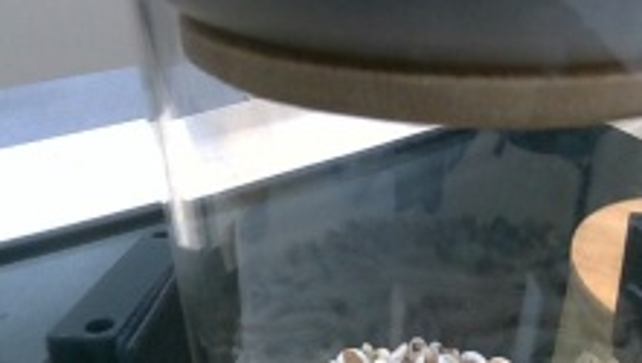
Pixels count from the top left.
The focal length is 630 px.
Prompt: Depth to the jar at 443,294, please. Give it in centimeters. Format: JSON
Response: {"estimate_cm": 6.0}

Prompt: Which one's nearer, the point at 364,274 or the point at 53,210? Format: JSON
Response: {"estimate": "point at 364,274"}

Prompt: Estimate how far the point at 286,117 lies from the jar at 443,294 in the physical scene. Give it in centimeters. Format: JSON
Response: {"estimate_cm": 2.3}

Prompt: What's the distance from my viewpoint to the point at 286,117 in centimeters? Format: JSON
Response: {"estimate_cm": 5.6}

